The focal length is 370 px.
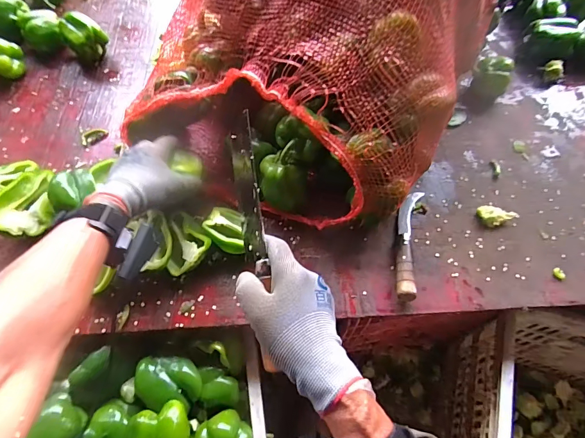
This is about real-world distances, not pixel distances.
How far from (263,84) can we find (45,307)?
13.96 inches

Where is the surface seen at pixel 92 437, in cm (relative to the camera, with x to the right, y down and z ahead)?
(-23.5, 25.7, 43.6)

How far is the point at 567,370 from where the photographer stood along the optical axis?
70.0 centimetres

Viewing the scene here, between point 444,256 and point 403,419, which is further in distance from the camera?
point 403,419

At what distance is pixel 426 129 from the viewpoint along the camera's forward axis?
0.481 meters

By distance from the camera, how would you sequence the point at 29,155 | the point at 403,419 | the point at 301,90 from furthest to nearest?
the point at 403,419 > the point at 29,155 > the point at 301,90

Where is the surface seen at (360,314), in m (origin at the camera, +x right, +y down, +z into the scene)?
(0.088, 0.125, 0.486)

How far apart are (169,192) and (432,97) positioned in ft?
1.142

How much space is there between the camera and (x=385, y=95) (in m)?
0.469

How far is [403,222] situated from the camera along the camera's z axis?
1.812 ft

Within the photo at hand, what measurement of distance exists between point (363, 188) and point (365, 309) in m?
0.159

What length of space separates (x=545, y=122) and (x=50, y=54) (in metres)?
0.938

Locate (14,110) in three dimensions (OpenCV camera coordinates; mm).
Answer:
(-491, -192, 657)

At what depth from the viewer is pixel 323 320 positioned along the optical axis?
31.8cm

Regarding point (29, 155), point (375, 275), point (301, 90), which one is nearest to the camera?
point (301, 90)

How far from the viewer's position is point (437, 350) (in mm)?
792

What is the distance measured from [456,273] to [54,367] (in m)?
0.474

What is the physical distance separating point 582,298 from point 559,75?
46.5 centimetres

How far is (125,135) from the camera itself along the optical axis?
0.562 meters

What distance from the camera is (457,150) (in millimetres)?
631

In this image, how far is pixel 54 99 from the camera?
668 mm

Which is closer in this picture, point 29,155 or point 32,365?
point 32,365
